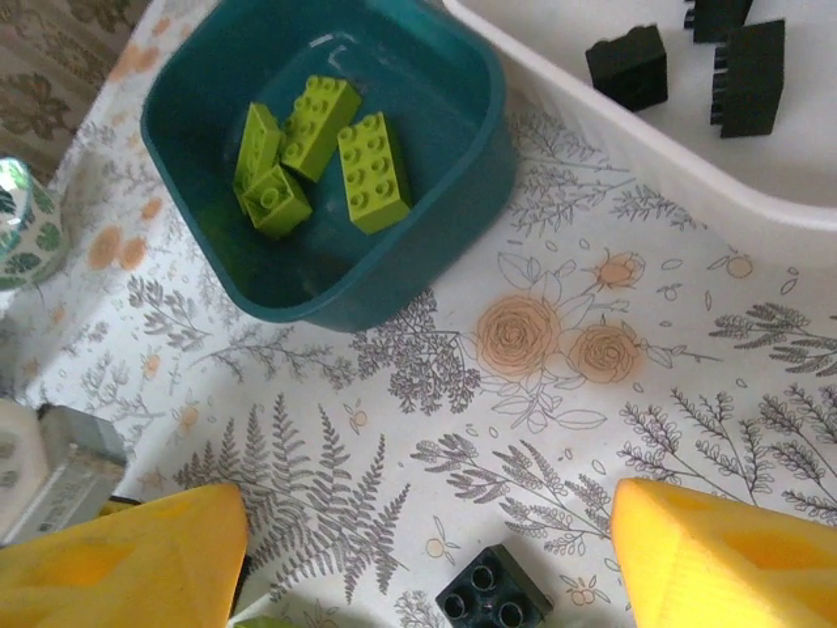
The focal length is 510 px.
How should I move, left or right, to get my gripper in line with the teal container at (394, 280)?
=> Left.
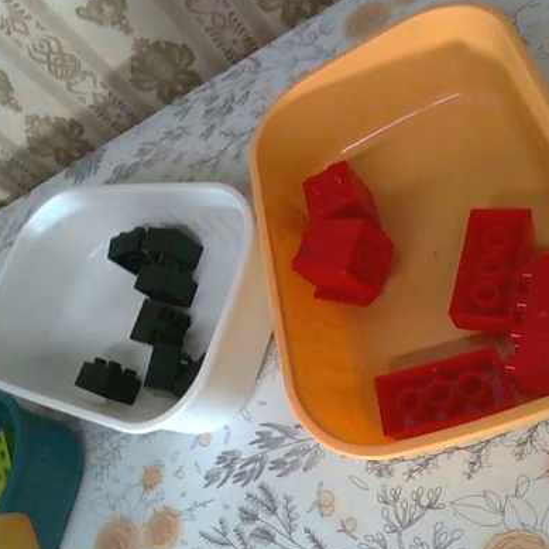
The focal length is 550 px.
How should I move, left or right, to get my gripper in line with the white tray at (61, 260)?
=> Left.
